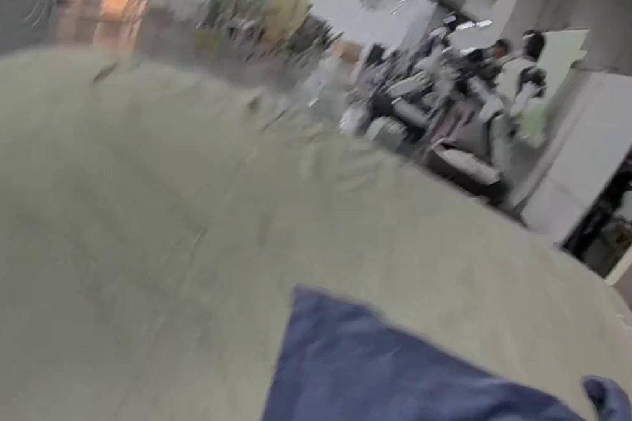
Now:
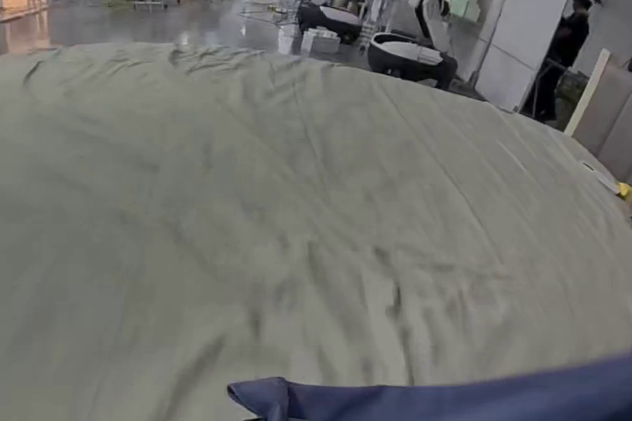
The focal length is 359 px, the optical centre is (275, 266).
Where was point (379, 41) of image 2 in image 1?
[442, 148]
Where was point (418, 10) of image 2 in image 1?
[487, 125]
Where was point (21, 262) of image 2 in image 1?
[14, 288]
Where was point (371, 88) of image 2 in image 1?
[441, 197]
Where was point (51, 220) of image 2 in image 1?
[66, 247]
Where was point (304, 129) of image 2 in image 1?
[371, 227]
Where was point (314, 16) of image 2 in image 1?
[386, 106]
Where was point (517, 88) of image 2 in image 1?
[563, 223]
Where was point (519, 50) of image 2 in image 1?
[573, 186]
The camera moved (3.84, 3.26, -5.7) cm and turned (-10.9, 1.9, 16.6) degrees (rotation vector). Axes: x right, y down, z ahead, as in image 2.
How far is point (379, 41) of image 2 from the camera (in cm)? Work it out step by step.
Same point in image 1: (442, 148)
Lens distortion: too large to triangulate
Depth ~ 256.8 cm
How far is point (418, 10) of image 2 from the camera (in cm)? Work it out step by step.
Same point in image 1: (487, 125)
Lens distortion: too large to triangulate
Depth ~ 225.0 cm
